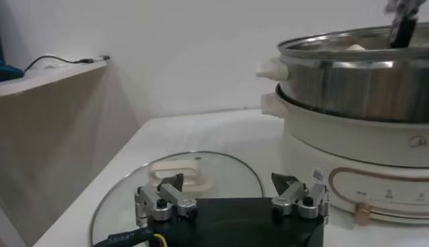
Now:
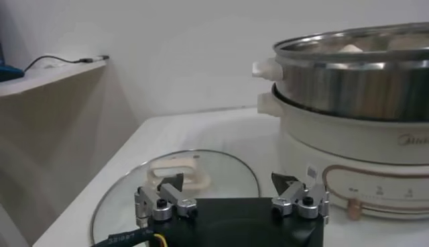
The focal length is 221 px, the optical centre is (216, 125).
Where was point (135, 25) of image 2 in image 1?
[136, 26]
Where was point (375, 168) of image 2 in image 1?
[385, 171]
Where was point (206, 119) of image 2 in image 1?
[207, 120]
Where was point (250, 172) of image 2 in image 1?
[253, 175]
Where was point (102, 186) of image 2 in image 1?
[102, 188]
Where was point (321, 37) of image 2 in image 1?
[326, 37]
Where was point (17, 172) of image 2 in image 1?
[17, 174]
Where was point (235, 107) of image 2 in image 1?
[237, 108]
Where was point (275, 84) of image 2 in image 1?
[279, 85]
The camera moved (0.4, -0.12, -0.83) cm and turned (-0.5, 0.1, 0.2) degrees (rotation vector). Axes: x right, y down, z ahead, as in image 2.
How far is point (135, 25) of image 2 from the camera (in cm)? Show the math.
Match in image 1: (136, 26)
Lens distortion: small
With the camera's turn undone = (136, 26) rotated by (0.5, -0.1, -0.2) degrees = (135, 24)
Parallax in y = 24 - 25 = -1 px, too small to triangulate
Depth ≈ 64.6 cm
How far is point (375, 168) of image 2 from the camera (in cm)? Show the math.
Match in image 1: (385, 171)
Lens distortion: small
With the camera's turn undone = (385, 171) rotated by (0.5, -0.1, -0.2) degrees = (384, 168)
Parallax in x = 384 - 375 = 9 px, too small to triangulate
Depth ≈ 25.8 cm
